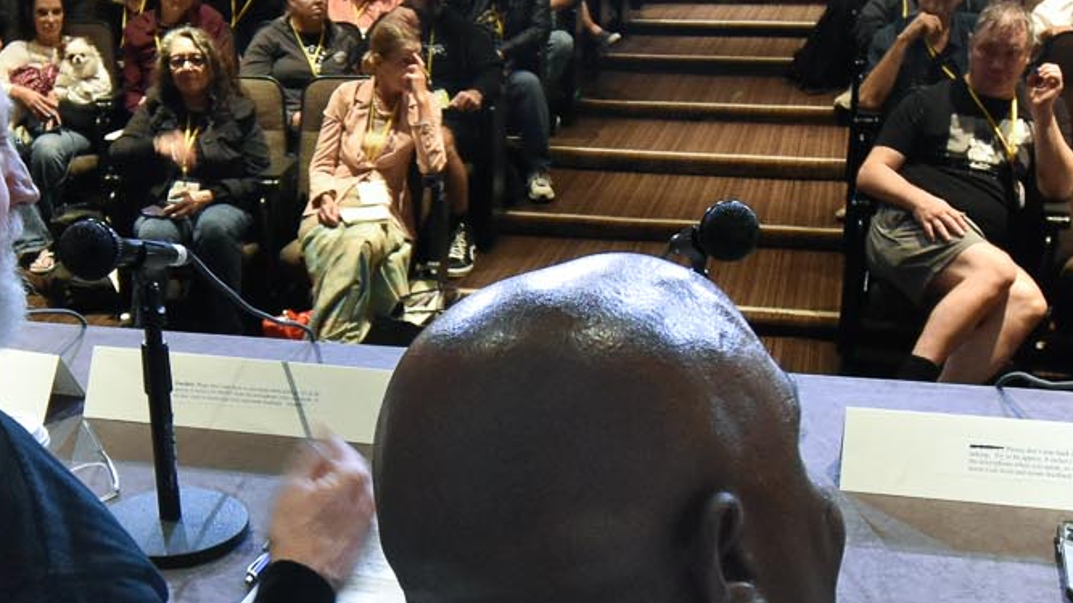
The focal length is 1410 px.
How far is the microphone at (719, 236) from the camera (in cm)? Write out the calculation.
Opposite edges: (675, 262), (747, 204)
Actual size across the line of sight ≈ 9.4 cm
Size in the image = √((747 − 675)² + (262 − 204)²) = 92 px
Distance from the camera = focal length × actual size ÷ size in the image = 1410 × 9.4 ÷ 92 = 144.1 cm
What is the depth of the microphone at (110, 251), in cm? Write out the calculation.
Opposite edges: (63, 230), (186, 267)
Actual size across the line of sight ≈ 13.4 cm
Size in the image = √((186 − 63)² + (267 − 230)²) = 128 px
Distance from the camera = focal length × actual size ÷ size in the image = 1410 × 13.4 ÷ 128 = 147.6 cm
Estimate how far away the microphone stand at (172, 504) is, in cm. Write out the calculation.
Opposite edges: (124, 245), (194, 565)
Actual size across the line of sight ≈ 38.8 cm
Size in the image = √((194 − 124)² + (565 − 245)²) = 328 px
Distance from the camera = focal length × actual size ÷ size in the image = 1410 × 38.8 ÷ 328 = 166.8 cm
